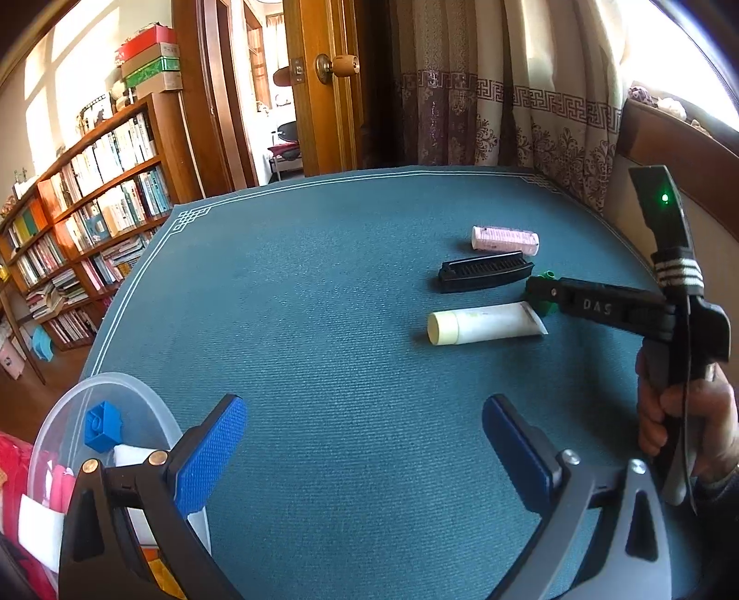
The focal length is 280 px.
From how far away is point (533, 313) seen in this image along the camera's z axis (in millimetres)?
199

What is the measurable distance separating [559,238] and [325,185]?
36.2 cm

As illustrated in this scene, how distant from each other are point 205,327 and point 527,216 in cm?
41.6

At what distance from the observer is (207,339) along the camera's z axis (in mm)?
219

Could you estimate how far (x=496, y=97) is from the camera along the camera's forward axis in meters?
0.411

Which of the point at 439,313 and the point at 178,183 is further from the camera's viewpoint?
the point at 178,183

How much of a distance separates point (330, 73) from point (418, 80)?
0.232 m

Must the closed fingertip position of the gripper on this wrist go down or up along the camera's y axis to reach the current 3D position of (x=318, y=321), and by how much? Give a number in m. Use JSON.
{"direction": "up", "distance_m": 0.030}

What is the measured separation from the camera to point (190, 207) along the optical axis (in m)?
0.439

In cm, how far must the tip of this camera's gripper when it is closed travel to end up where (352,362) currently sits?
6.7

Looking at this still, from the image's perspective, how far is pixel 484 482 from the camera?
13.1 cm

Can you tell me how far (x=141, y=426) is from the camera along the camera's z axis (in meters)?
0.154

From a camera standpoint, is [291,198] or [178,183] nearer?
[291,198]

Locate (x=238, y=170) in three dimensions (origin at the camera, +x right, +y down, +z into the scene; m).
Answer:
(-0.621, -0.721, 1.171)

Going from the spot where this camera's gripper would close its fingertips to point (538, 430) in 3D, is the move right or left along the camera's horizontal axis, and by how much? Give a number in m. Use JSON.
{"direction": "right", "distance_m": 0.059}

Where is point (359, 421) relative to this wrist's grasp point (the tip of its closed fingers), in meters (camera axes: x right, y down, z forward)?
(-0.003, 0.030, 0.036)

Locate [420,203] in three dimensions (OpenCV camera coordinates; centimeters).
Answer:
(7.8, -15.3, 36.0)

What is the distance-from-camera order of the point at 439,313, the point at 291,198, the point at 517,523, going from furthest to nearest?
1. the point at 291,198
2. the point at 439,313
3. the point at 517,523

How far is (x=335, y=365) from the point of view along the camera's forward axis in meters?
0.195

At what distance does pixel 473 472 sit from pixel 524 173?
0.575 meters

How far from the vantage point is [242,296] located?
0.253 meters

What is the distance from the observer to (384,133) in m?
0.819

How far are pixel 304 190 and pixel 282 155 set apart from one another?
2.590m

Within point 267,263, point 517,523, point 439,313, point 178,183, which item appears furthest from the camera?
point 178,183

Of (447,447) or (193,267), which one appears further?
(193,267)

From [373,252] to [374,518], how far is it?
0.779 ft

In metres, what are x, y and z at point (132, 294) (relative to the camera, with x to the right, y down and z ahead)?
(-0.298, -0.027, 0.275)
